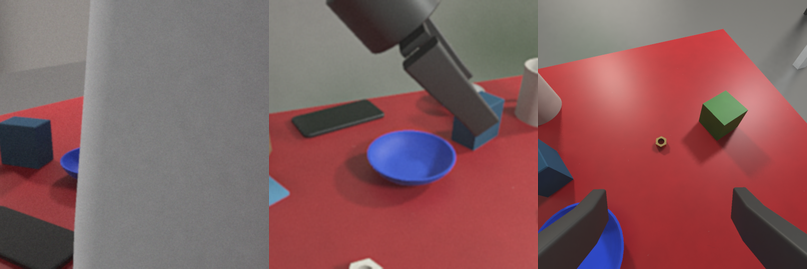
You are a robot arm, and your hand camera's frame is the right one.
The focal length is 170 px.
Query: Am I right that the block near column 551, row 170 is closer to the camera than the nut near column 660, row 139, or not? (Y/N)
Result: Y
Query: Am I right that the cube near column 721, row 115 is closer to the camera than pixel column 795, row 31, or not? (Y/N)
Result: Y
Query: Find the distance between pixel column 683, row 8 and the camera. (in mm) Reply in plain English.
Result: In this image, the depth of pixel column 683, row 8 is roughly 1895 mm.
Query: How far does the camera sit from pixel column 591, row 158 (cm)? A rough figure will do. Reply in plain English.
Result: Along the camera's viewing axis, pixel column 591, row 158 is 31 cm out.
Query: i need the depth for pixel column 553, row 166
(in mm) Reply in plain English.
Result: The distance between the lens and pixel column 553, row 166 is 247 mm.
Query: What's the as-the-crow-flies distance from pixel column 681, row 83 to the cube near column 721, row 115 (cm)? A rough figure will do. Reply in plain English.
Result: The direct distance between pixel column 681, row 83 and the cube near column 721, row 115 works out to 16 cm.
